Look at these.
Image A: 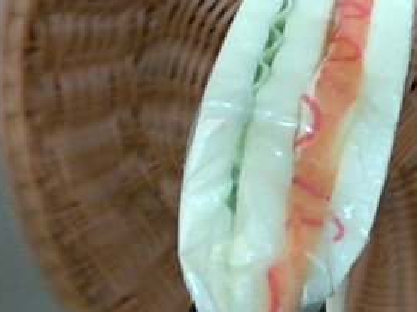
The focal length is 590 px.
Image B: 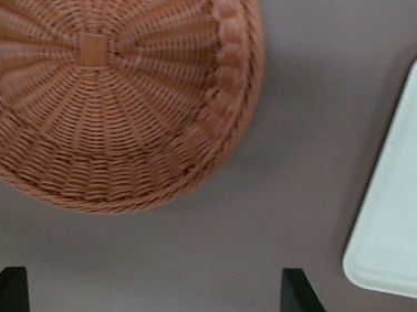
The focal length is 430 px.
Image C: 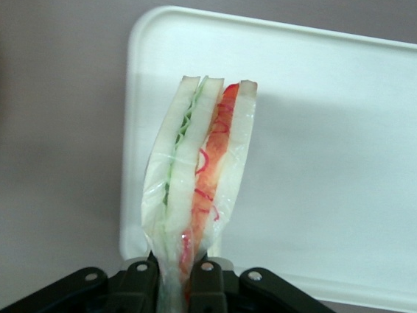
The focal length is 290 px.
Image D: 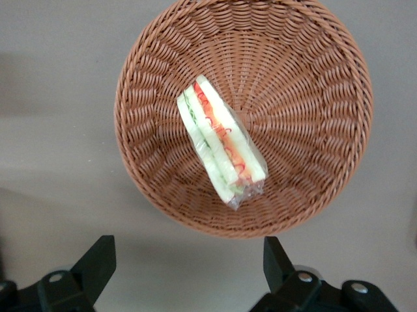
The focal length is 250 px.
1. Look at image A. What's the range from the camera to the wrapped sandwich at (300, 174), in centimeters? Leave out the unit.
13.0
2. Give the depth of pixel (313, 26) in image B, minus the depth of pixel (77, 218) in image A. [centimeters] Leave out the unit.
11.8
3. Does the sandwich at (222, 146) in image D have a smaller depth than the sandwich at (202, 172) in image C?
no
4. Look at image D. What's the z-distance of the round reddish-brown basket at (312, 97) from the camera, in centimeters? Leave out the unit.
31.4
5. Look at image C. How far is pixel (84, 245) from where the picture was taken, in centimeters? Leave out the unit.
31.2
